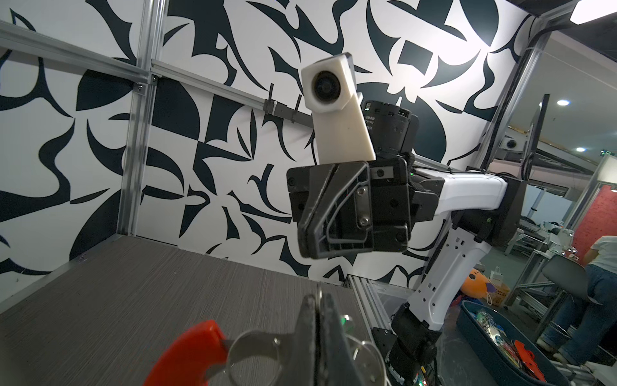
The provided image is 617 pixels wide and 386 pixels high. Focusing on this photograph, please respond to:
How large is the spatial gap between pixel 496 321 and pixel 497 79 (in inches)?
28.59

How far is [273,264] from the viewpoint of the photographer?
0.75m

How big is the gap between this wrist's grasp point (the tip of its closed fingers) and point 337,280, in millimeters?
755

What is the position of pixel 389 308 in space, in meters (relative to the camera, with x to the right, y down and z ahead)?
(0.233, 0.371, 0.688)

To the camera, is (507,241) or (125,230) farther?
(125,230)

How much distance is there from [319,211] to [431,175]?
0.26m

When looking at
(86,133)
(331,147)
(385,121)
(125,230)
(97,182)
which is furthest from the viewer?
(125,230)

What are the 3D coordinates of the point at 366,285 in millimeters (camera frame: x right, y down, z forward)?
(176, 333, 760)

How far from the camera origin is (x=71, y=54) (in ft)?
1.22

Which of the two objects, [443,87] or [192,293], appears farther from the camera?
[443,87]

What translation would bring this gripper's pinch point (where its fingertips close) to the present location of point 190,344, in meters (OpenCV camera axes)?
(-0.057, 0.018, 0.005)

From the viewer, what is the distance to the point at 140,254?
0.57 metres

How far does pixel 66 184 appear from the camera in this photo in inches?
17.94

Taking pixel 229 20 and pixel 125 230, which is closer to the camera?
pixel 229 20

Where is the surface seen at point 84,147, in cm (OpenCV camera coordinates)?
(-51.1, -7.6, 47.3)

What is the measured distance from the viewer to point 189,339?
0.10 m

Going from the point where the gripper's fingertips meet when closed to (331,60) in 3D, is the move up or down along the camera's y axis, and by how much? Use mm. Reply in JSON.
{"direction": "up", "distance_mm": 130}

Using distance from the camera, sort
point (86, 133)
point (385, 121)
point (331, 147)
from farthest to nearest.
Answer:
point (86, 133) > point (385, 121) > point (331, 147)

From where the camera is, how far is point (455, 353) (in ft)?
1.97

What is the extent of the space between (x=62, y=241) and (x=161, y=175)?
24.1 cm

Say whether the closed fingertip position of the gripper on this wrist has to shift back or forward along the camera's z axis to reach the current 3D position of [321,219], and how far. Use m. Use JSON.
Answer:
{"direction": "forward", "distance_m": 0.018}

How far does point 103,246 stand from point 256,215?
386 mm

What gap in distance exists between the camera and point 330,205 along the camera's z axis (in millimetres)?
122

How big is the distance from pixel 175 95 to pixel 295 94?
1.090ft

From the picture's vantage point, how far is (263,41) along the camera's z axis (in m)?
0.59

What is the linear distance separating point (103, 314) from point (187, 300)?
0.449ft

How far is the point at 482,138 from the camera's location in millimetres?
714
